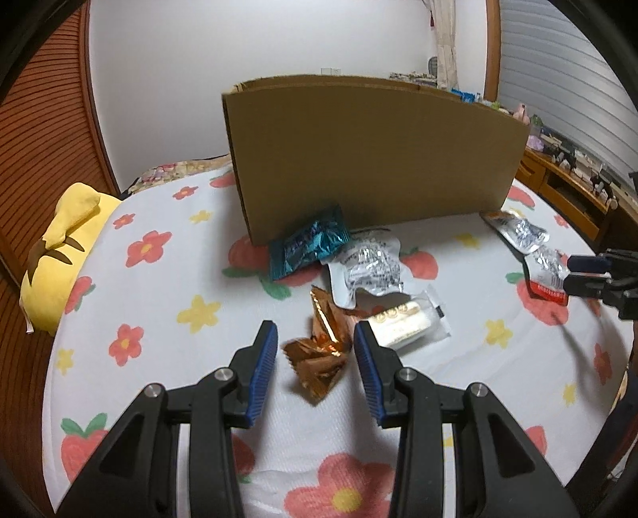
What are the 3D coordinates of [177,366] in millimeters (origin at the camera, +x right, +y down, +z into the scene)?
(-86, 63, 124)

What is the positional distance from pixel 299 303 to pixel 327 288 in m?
0.022

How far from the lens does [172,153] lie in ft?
5.300

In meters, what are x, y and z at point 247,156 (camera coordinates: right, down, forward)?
(-0.043, -0.069, 0.141)

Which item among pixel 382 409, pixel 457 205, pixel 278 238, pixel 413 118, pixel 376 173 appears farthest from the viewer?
pixel 457 205

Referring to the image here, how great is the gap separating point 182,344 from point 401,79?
2263 mm

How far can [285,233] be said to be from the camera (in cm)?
19.5

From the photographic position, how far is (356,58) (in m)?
1.478

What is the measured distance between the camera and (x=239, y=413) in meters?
0.064

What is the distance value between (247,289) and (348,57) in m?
2.181

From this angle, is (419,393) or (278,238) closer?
(419,393)

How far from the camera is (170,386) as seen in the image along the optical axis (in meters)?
0.114

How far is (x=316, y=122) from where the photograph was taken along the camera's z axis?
0.134 metres

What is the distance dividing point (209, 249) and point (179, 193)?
0.148 meters

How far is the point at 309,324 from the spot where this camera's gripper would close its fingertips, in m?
0.019

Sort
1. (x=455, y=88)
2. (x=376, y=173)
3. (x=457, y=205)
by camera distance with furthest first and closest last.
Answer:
1. (x=455, y=88)
2. (x=457, y=205)
3. (x=376, y=173)

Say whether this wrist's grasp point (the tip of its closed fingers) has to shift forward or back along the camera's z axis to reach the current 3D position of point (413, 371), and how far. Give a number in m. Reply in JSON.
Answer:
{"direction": "back", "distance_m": 0.054}

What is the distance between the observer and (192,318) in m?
0.149

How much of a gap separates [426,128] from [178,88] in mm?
2007

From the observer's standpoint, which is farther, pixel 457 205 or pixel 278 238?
pixel 457 205

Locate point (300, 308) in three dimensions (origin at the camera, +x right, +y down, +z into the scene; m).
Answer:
(-0.010, 0.028, 0.157)

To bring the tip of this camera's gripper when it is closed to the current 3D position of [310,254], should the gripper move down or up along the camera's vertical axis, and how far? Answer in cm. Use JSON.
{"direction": "up", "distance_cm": 4.2}

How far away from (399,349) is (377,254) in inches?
2.61

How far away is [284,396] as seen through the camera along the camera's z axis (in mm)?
116

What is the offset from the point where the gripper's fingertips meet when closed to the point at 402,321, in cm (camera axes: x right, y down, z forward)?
(4.9, -0.3, 0.0)

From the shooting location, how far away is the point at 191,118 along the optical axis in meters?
1.482

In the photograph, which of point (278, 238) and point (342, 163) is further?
point (278, 238)
